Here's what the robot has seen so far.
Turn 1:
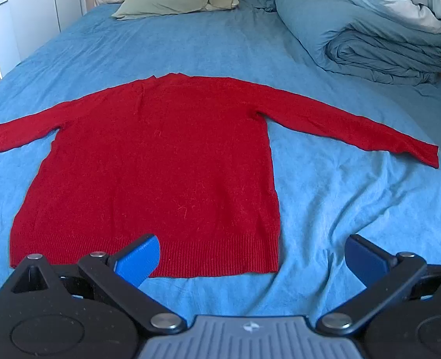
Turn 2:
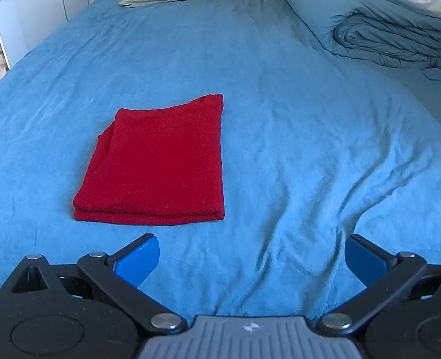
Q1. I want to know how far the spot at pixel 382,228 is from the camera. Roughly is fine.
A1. 38 centimeters

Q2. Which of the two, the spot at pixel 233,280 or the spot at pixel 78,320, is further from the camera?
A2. the spot at pixel 233,280

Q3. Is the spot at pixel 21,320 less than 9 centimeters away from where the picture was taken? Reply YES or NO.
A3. YES

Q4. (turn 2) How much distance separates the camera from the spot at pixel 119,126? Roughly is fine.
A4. 52 centimeters

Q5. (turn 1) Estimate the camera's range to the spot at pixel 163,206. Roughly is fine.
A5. 43 centimeters

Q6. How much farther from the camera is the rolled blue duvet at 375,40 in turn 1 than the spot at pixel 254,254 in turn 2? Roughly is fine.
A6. 38 centimeters

